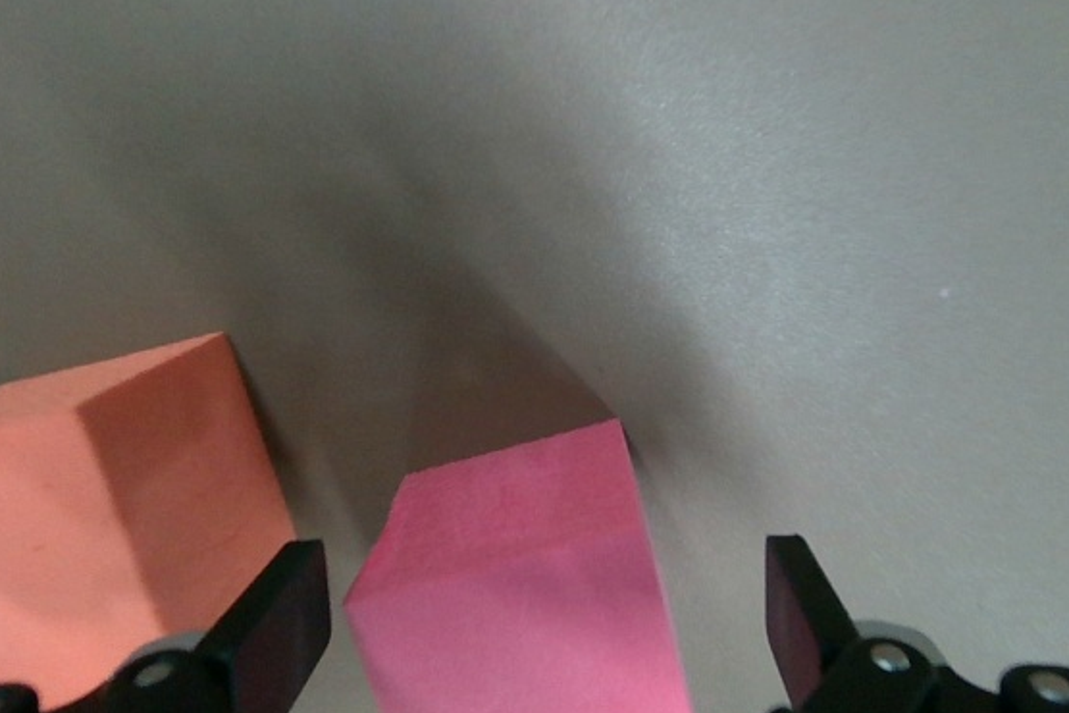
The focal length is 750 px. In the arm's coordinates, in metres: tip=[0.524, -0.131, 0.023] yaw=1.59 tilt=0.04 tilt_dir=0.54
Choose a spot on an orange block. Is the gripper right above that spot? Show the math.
Orange block: pixel (133, 509)
Going straight down, the gripper lands at: (548, 548)
Error right in the image ≈ -0.078 m
Error up in the image ≈ 0.019 m
Image right, in the arm's axes = (cos(yaw), sin(yaw)) = (cos(1.59), sin(1.59)) = (-0.019, 1.000)
Image up, in the arm's axes = (-sin(yaw), cos(yaw)) = (-1.000, -0.019)
Move = error right × image right + error up × image up = -0.078 × (-0.019, 1.000) + 0.019 × (-1.000, -0.019) = (-0.018, -0.078) m
Goal = tip + move = (0.524, -0.131) + (-0.018, -0.078) = (0.506, -0.209) m
Length of the move = √((-0.018)² + (-0.078)²) = 0.080 m
Lined up (within 0.02 m)? 0.080 ≥ 0.02, so no
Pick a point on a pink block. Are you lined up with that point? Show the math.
Pink block: pixel (505, 602)
Going straight down, the gripper lands at: (548, 548)
Error right in the image ≈ -0.007 m
Error up in the image ≈ 0.003 m
Image right, in the arm's axes = (cos(yaw), sin(yaw)) = (cos(1.59), sin(1.59)) = (-0.019, 1.000)
Image up, in the arm's axes = (-sin(yaw), cos(yaw)) = (-1.000, -0.019)
Move = error right × image right + error up × image up = -0.007 × (-0.019, 1.000) + 0.003 × (-1.000, -0.019) = (-0.003, -0.007) m
Goal = tip + move = (0.524, -0.131) + (-0.003, -0.007) = (0.521, -0.138) m
Length of the move = √((-0.003)² + (-0.007)²) = 0.008 m
Lined up (within 0.02 m)? 0.008 < 0.02, so yes
